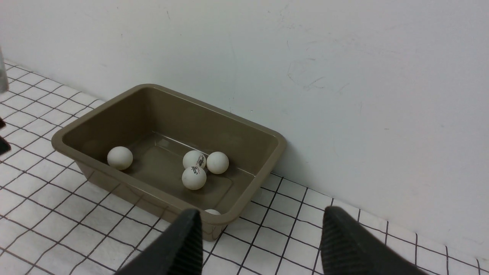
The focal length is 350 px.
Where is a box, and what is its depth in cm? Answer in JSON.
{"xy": [172, 92], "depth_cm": 62.9}
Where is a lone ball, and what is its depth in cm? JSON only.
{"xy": [120, 157], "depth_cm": 57.0}
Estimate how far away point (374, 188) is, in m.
0.565
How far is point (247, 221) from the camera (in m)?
0.542
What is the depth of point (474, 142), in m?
0.459
